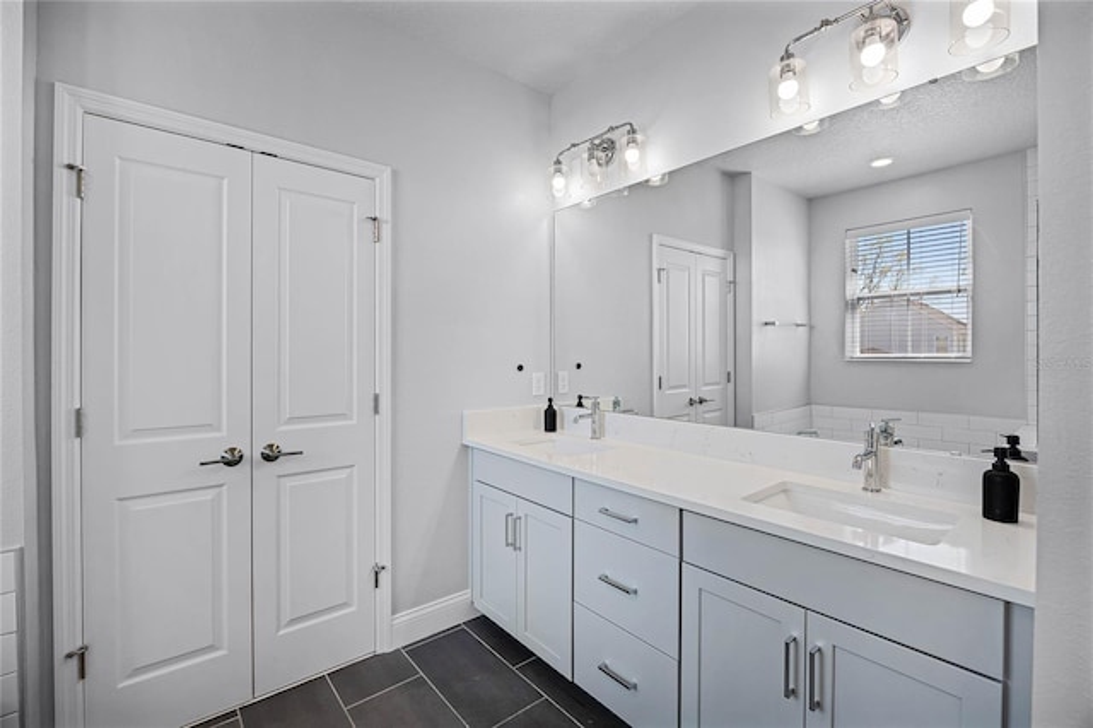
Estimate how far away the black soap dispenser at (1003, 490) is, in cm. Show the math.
Endpoints: (1001, 446), (1001, 523)
True size ≈ 19.2 cm
Apparent size = 523 - 446 = 77 px
Focal length ≈ 510 px
Distance = focal length × true size / apparent size = 510 × 19.2 / 77 = 127.2 cm
